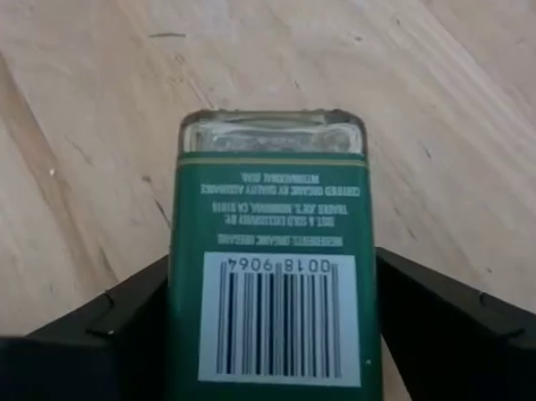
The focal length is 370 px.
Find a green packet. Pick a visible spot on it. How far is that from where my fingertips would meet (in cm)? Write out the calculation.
Where the fingertips would meet: pixel (277, 261), depth ≈ 10.9 cm
Green packet: pixel (274, 336), depth ≈ 6.9 cm
Forward = object depth − fingertip depth = 6.9 − 10.9 = -4.0 cm
Right of the fingertips ≈ -0.4 cm
Down from the fingertips ≈ 0.8 cm
Straight-line distance = √(forward² + right² + down²) = √((-4.0)² + (-0.4)² + 0.8²) = 4.1 cm
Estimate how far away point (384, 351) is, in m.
0.10
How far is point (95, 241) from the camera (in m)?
0.11
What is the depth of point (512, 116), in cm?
11.5
